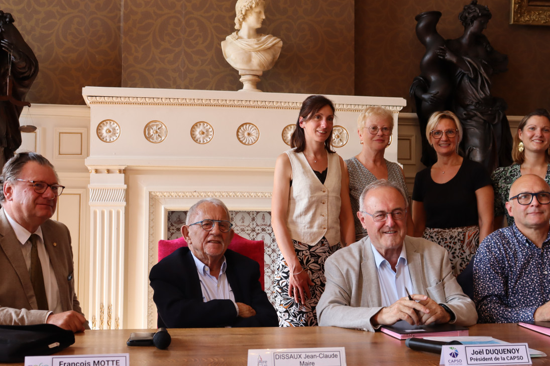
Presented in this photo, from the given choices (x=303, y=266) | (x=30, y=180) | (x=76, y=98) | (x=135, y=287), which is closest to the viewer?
(x=30, y=180)

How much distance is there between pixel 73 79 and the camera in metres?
4.41

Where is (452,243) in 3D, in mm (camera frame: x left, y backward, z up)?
(-796, -2620, -274)

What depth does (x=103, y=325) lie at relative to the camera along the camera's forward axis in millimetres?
3668

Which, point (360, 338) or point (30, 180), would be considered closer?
point (360, 338)

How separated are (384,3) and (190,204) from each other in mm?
2399

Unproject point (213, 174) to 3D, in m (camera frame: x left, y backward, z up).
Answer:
(0.41, -3.88, 0.05)

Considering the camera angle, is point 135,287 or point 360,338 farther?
point 135,287

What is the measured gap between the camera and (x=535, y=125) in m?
2.62

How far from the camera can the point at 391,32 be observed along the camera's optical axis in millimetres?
4837

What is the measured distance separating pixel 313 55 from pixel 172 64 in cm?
107

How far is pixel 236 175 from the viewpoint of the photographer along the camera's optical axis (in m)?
3.90

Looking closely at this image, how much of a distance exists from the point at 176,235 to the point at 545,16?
11.7ft

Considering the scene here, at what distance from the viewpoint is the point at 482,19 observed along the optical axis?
4423mm

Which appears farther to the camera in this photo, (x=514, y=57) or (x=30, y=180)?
(x=514, y=57)

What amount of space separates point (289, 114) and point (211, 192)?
29.4 inches

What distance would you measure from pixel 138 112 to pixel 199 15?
95cm

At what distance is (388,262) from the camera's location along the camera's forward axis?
6.41 feet

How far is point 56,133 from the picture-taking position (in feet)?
14.0

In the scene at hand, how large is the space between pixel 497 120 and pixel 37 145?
133 inches

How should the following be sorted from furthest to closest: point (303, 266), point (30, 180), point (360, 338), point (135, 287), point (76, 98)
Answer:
point (76, 98) → point (135, 287) → point (303, 266) → point (30, 180) → point (360, 338)

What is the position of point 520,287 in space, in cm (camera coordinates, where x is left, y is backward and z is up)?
(-84, -199, -36)

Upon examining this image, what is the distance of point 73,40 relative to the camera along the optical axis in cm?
442
